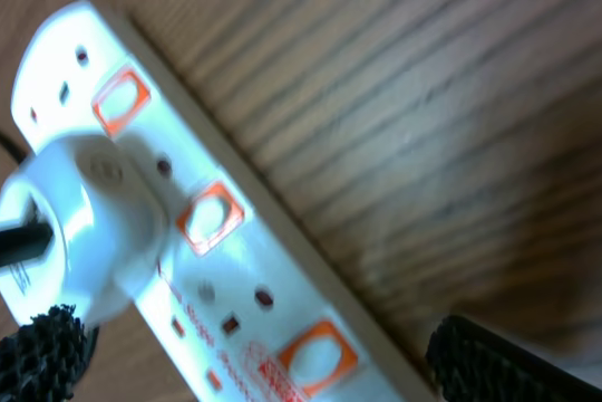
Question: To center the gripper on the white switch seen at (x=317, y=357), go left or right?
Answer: Right.

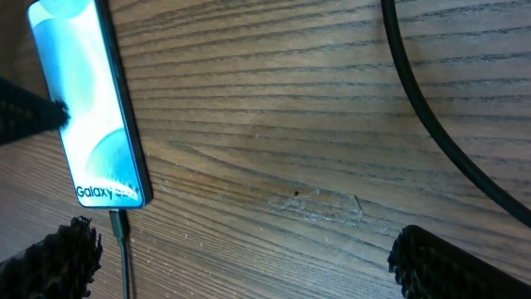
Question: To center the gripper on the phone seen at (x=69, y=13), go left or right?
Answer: Left.

